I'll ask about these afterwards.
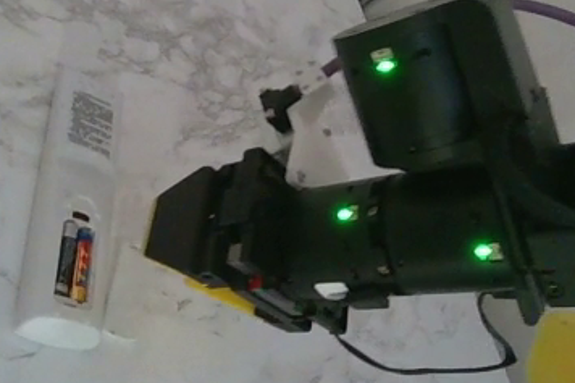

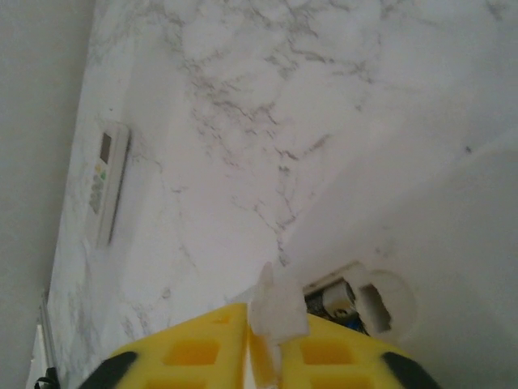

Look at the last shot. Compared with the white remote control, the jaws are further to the right in the image.
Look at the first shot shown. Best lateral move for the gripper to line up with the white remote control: left.
